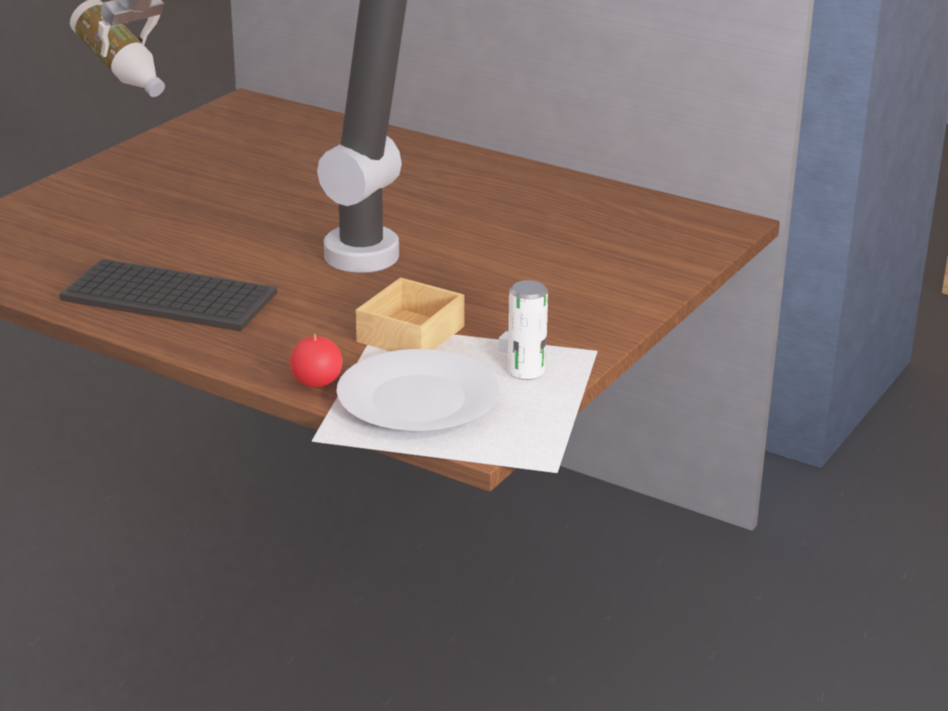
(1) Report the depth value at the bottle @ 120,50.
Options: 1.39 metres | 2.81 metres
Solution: 2.81 metres
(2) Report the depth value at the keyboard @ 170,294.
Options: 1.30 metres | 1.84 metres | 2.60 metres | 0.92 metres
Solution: 2.60 metres
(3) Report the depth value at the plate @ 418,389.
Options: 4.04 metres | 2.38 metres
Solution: 2.38 metres
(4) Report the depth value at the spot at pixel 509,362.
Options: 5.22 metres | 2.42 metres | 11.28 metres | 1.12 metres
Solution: 2.42 metres
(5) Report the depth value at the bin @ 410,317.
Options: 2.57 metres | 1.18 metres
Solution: 2.57 metres
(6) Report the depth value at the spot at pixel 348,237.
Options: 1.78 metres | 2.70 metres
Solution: 2.70 metres
